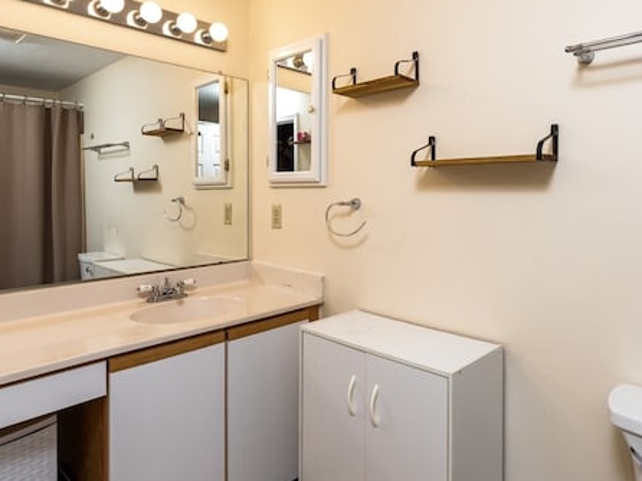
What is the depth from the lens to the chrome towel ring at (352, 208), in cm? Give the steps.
Edge pixels: (324, 220), (366, 220)
Physical size across the line of sight: about 18.3 cm
Size in the image = 366 - 324 = 42 px
Focal length: about 430 px
Distance from the camera = focal length * physical size / size in the image = 430 * 18.3 / 42 = 187.4 cm
